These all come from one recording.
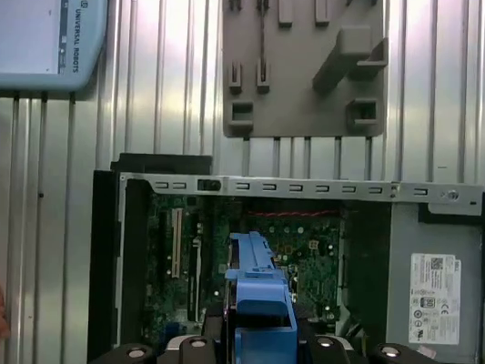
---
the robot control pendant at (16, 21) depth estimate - 45.0cm
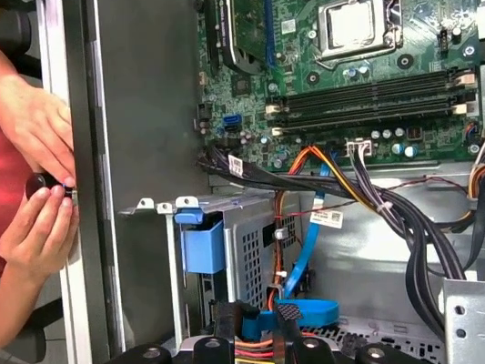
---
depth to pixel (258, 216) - 26.9cm
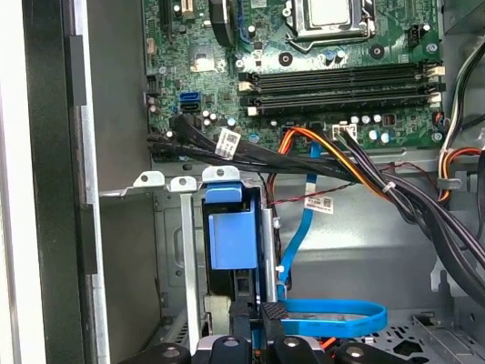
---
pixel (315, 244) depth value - 32.4cm
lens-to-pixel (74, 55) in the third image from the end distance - 44.2cm
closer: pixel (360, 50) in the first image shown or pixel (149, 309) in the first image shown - Pixel (360, 50) in the first image shown
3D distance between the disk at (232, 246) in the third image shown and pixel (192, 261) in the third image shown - 2.1cm
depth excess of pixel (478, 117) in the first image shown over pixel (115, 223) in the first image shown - 16.1cm
